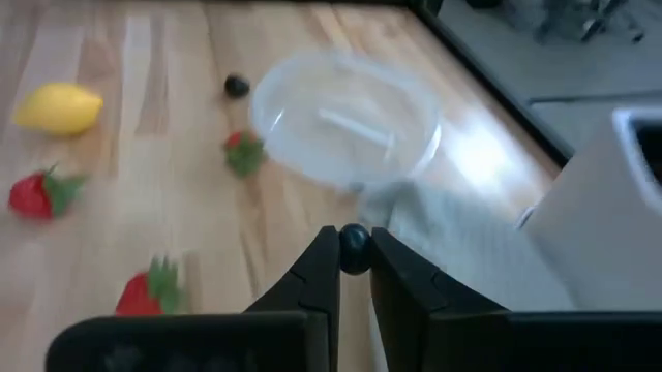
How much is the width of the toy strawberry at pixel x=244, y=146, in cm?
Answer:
~3.6 cm
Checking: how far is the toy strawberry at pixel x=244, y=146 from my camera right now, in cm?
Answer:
~28.1 cm
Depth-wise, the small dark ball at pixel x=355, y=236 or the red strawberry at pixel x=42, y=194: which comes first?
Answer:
the small dark ball
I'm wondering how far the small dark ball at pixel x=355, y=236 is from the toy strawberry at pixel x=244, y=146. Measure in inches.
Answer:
~7.8 in
